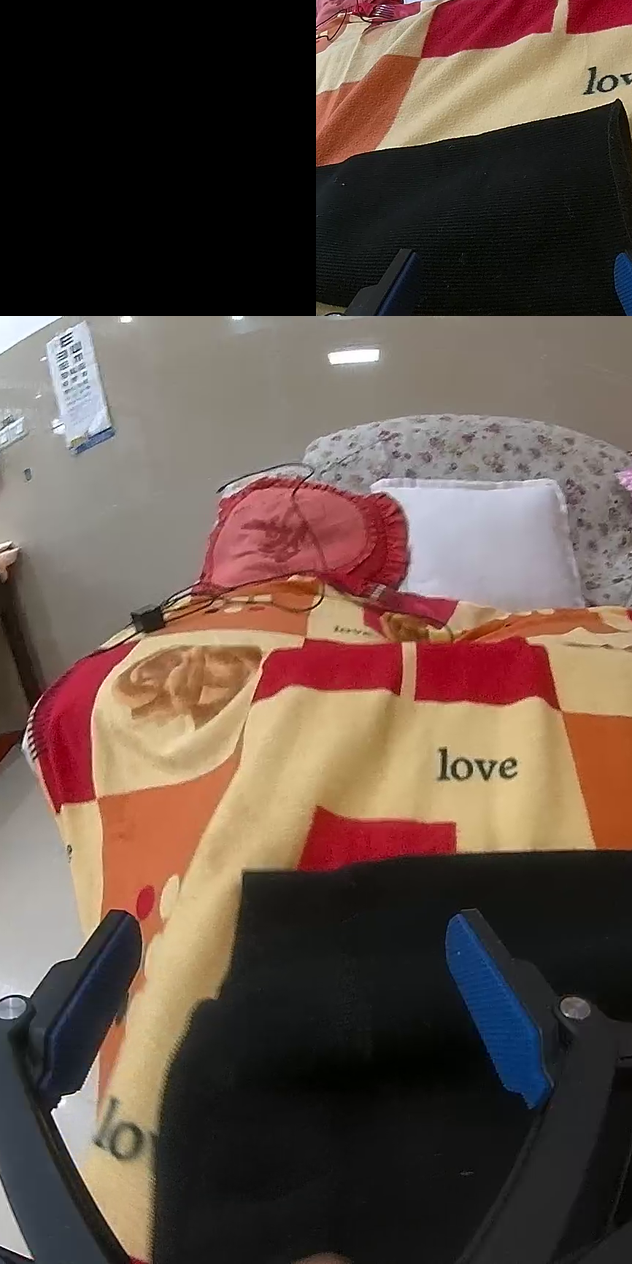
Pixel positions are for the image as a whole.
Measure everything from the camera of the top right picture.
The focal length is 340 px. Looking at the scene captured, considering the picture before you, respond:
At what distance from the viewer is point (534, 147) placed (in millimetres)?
165

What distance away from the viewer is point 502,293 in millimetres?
122

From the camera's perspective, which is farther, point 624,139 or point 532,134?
point 532,134

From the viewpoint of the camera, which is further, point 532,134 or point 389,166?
point 389,166

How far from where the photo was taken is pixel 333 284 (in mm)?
156

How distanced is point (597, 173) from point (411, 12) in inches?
28.97

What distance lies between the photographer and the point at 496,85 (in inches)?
9.54

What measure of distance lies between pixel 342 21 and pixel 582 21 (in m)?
0.804

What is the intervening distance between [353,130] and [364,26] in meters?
0.637

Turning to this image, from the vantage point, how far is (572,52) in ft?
0.766

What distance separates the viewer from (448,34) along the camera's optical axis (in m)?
0.294

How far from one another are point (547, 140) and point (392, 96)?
0.558 ft

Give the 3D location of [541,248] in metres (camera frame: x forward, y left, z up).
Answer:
(0.126, -0.026, -0.035)

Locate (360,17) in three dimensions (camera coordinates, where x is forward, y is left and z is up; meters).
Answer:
(0.829, 0.319, 0.382)

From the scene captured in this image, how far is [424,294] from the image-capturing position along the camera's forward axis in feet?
0.441

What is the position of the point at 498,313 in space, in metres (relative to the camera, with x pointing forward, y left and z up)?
(0.119, -0.008, -0.060)

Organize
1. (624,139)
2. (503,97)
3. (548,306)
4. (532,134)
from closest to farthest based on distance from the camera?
(548,306) < (624,139) < (532,134) < (503,97)

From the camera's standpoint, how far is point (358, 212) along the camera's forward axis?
0.183m

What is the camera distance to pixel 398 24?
334 mm

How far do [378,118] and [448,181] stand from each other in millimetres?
134

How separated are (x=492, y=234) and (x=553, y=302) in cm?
3.8

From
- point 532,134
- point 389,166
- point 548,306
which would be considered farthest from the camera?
point 389,166

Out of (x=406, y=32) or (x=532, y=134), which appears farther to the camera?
(x=406, y=32)
